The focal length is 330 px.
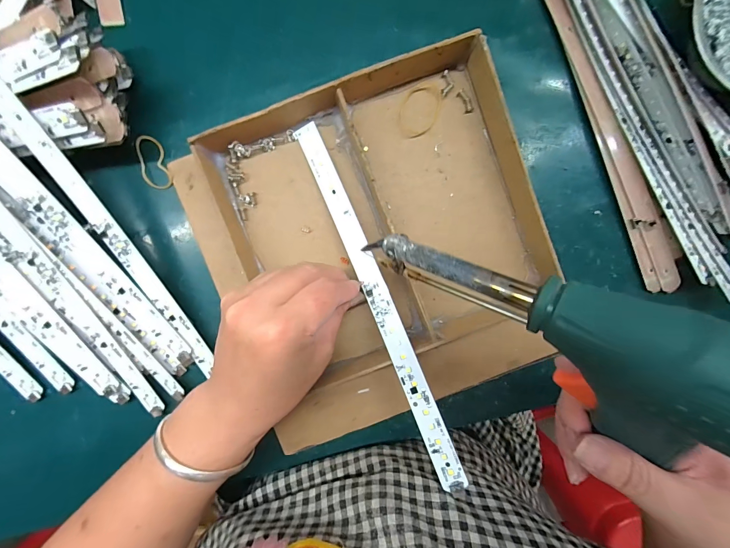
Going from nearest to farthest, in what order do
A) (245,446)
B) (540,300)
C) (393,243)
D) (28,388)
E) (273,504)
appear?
(540,300) < (393,243) < (245,446) < (273,504) < (28,388)

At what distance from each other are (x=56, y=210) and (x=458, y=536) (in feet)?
1.107

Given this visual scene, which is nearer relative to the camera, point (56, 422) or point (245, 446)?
point (245, 446)

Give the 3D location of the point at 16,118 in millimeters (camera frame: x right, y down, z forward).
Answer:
(-222, -99, 210)

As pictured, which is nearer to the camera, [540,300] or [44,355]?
[540,300]

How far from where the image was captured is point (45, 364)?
0.265 m

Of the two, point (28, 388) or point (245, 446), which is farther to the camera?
point (28, 388)

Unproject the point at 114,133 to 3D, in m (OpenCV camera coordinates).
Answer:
(-0.177, -0.099, 0.233)

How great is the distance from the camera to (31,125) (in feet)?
0.696

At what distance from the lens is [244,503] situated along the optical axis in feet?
0.866

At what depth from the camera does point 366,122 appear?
263mm

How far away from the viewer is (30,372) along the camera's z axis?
0.867 ft

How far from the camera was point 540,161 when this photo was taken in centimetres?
26.9

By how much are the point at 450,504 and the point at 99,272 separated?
293 mm

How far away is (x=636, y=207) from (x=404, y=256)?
217mm

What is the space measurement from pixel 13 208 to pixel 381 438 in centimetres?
32.0

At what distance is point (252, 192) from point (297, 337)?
141mm

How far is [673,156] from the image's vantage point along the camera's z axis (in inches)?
10.21

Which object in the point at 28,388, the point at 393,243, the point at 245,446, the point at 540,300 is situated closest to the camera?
the point at 540,300

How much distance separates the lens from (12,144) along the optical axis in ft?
0.725

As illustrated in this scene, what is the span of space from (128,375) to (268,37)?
11.60 inches

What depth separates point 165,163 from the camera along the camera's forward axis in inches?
10.40

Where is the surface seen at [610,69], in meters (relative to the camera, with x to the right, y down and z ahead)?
(0.190, -0.159, 0.256)
